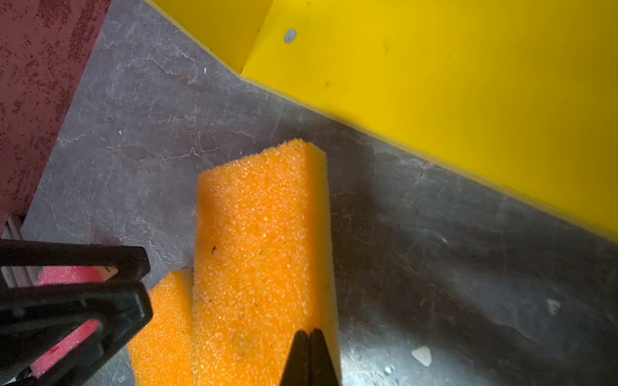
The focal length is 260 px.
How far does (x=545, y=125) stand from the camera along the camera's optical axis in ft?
0.38

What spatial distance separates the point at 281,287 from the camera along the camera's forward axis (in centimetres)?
10.2

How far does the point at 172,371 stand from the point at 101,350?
0.381 ft

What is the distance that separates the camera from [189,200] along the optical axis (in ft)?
0.74

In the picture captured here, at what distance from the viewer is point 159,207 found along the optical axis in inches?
9.52

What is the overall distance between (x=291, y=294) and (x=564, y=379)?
0.386 ft

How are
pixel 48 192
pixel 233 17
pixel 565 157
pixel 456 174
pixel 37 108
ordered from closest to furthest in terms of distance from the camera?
pixel 565 157 < pixel 456 174 < pixel 233 17 < pixel 48 192 < pixel 37 108

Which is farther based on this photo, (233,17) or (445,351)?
(233,17)

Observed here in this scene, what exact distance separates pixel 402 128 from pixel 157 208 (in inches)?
8.84

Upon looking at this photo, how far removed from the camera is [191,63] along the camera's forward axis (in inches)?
10.00

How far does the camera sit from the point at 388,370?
135 mm

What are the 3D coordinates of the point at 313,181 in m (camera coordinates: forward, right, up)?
(0.110, 0.001, 0.004)

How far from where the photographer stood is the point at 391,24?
0.503 ft

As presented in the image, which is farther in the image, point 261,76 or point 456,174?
point 261,76

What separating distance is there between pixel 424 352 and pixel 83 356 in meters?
0.14

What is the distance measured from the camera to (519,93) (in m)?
0.12

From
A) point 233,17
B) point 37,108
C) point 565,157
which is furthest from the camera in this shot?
point 37,108

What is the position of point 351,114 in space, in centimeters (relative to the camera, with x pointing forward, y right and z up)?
(15.6, 2.5, 4.4)

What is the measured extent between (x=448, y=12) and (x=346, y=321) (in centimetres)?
16.6

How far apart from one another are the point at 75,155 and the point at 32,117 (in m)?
0.14

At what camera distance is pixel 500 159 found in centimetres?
12.0

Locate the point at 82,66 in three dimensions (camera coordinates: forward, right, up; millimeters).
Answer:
(412, -365, 190)

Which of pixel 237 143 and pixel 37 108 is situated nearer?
pixel 237 143
